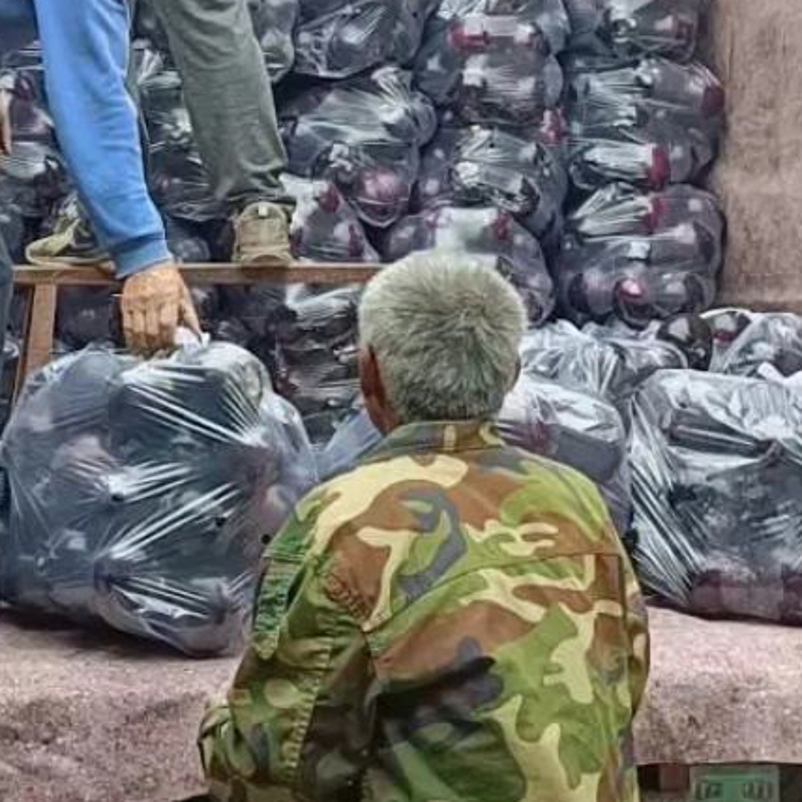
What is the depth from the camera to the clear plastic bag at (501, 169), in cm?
456.2
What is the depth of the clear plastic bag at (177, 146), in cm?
434.8
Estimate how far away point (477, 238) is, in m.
4.453
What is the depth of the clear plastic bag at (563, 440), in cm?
284.8
